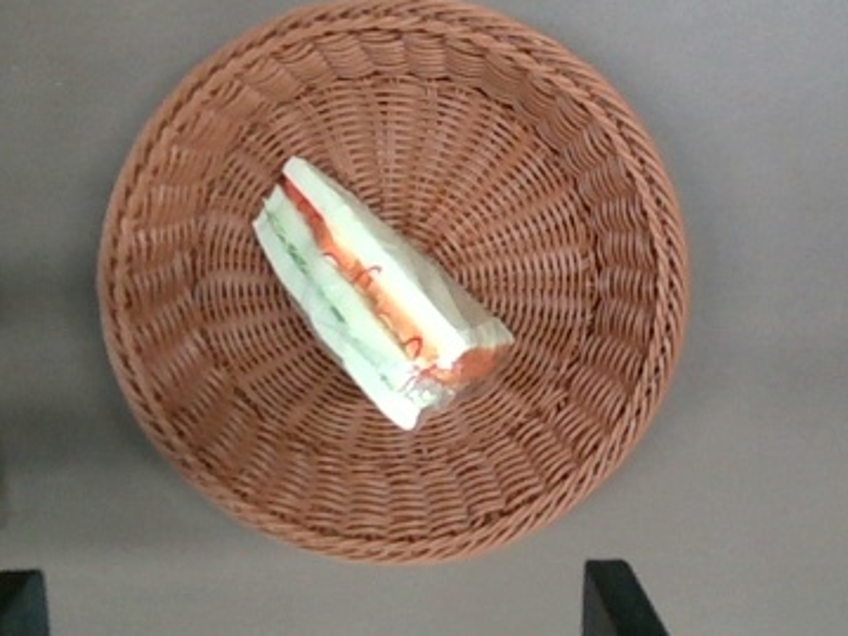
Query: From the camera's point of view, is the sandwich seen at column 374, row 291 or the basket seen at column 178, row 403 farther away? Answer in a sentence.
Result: Checking the basket seen at column 178, row 403 against the sandwich seen at column 374, row 291, the farther from the camera turns out to be the basket.
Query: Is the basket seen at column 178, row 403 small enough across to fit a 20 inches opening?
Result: yep
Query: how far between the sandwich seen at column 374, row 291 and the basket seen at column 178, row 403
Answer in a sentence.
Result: The sandwich seen at column 374, row 291 and the basket seen at column 178, row 403 sit about 0.141 metres from each other.
